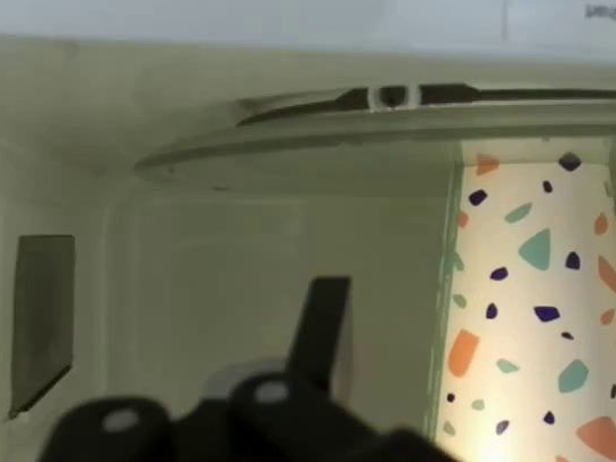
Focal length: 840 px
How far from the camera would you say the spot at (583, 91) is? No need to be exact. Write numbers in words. seven inches
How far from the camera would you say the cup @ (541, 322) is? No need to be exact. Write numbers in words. eleven inches
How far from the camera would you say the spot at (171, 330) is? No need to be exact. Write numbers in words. eighteen inches
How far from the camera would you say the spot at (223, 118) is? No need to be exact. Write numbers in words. nine inches
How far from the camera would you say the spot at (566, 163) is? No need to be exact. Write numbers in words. eleven inches
